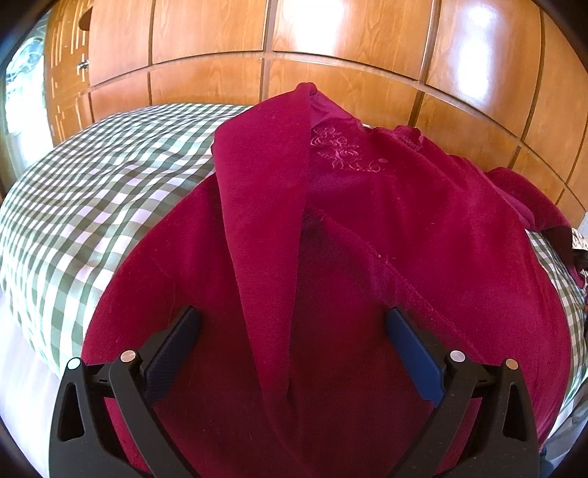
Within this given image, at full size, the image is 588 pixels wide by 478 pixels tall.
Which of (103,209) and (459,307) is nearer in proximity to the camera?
(459,307)

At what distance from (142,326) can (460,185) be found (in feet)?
1.037

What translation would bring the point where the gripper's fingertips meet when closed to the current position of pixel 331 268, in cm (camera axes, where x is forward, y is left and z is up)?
(-0.4, -2.2, 2.2)

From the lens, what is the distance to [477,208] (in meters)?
0.180

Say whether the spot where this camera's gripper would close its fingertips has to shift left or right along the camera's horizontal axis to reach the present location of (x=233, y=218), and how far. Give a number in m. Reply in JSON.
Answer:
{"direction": "left", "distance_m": 0.033}

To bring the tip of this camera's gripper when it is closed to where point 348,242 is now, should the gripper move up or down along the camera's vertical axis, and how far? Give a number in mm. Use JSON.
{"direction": "up", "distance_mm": 37}

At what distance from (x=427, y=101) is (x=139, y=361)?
2.199 ft

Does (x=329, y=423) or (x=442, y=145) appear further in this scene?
(x=442, y=145)

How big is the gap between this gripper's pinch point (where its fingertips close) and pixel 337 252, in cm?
4.1

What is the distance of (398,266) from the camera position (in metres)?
0.131

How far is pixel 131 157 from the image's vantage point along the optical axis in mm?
220

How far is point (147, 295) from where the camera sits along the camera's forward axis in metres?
0.101

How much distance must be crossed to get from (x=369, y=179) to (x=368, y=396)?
0.620ft

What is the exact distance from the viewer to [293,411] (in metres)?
0.074

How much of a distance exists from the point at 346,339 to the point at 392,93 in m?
0.576

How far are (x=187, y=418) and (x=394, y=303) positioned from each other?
117 mm

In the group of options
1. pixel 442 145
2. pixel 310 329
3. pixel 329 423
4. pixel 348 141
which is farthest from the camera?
pixel 442 145

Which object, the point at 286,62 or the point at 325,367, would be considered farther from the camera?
the point at 286,62

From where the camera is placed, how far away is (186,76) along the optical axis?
1.491 ft

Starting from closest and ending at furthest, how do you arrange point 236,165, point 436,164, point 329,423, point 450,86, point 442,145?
point 329,423
point 236,165
point 436,164
point 450,86
point 442,145

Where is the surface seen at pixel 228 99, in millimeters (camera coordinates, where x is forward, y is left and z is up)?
(504, 178, 395)

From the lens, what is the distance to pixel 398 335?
0.091m

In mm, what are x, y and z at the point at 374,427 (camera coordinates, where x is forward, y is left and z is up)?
(69, -34, -77)

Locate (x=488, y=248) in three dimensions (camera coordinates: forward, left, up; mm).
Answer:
(144, -170, -3)

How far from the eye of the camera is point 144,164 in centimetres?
20.6

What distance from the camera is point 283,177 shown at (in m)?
0.134

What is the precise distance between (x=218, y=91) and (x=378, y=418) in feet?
2.269
